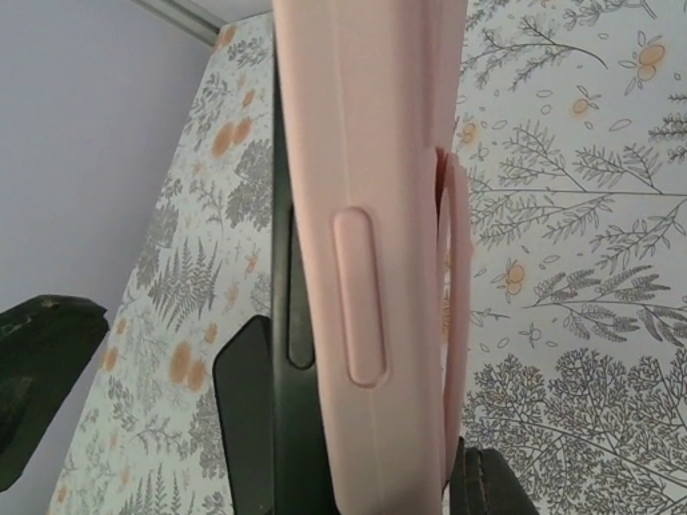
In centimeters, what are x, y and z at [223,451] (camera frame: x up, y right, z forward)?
(-15.2, -9.2, 45.9)

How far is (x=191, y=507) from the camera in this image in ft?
1.582

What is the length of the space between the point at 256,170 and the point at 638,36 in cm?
37.0

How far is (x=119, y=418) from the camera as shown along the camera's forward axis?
644 mm

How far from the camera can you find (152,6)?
0.746m

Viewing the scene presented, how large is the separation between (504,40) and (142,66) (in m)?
0.539

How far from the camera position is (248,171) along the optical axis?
580 mm

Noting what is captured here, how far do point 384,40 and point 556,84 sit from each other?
304 mm

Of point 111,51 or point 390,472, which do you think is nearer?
point 390,472

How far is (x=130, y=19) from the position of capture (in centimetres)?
74.4

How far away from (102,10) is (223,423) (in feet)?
1.718

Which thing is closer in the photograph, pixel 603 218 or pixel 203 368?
pixel 603 218

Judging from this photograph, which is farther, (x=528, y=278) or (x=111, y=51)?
(x=111, y=51)

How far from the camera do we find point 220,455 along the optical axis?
0.472 m

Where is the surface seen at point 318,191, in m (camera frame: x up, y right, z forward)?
(0.006, -0.002, 0.052)

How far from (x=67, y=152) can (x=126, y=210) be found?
9.2 centimetres

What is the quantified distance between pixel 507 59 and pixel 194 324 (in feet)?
1.246

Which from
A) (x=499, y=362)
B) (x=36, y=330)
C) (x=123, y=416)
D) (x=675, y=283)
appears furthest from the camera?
(x=123, y=416)

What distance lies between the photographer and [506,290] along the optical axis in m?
0.302

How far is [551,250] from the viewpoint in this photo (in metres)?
0.287

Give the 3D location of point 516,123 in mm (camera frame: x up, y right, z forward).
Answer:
(79, 102, 330)

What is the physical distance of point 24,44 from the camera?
692 mm

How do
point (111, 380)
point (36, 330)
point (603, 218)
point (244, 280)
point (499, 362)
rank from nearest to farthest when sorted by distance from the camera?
1. point (36, 330)
2. point (603, 218)
3. point (499, 362)
4. point (244, 280)
5. point (111, 380)
